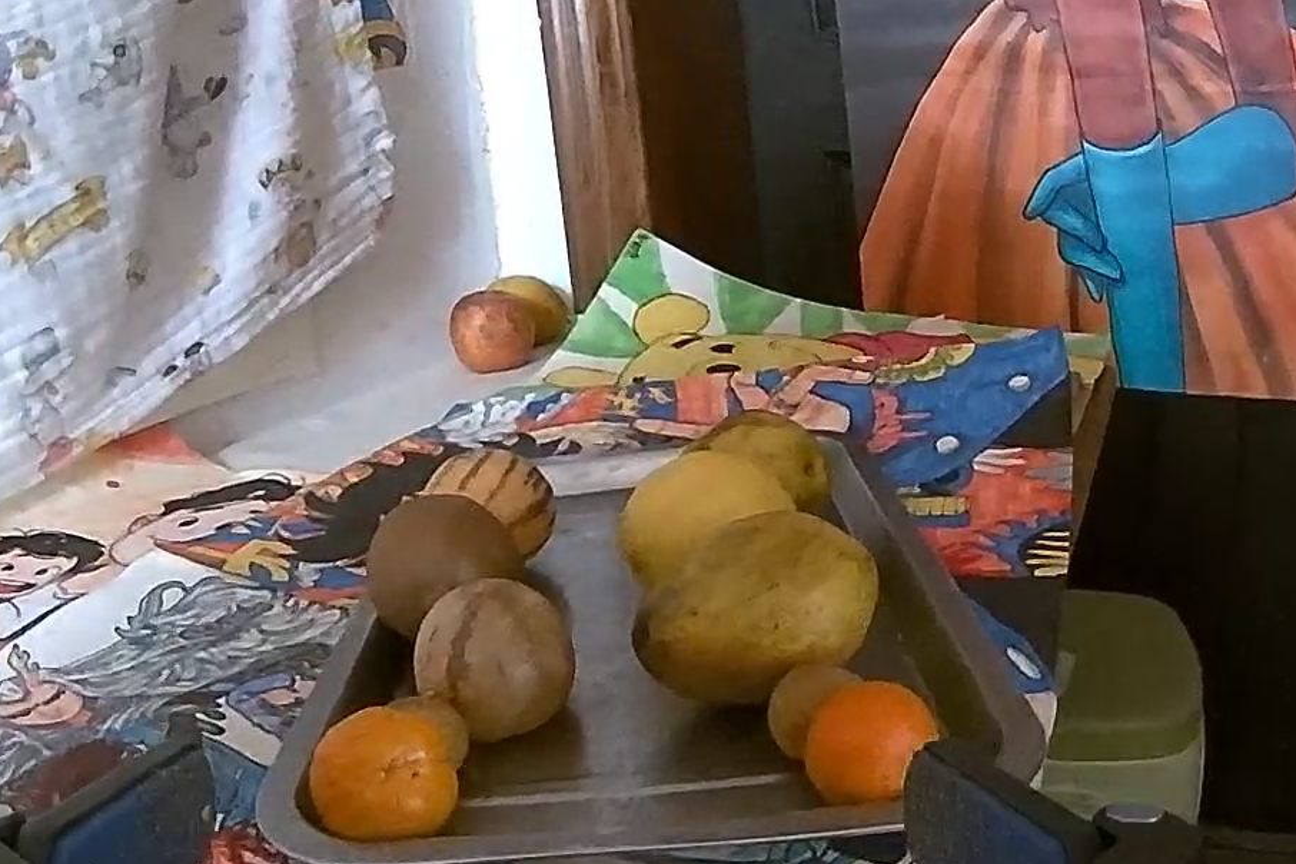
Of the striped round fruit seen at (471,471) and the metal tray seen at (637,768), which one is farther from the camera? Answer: That's the striped round fruit.
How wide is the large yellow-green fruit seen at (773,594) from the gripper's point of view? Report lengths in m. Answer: The large yellow-green fruit seen at (773,594): about 0.044 metres.
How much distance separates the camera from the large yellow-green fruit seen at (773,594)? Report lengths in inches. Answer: The depth is 11.2 inches.
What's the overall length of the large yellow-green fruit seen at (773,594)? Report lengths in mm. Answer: I make the large yellow-green fruit seen at (773,594) about 71 millimetres.
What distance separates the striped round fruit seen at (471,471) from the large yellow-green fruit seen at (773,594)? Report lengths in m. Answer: It comes to 0.161 metres.
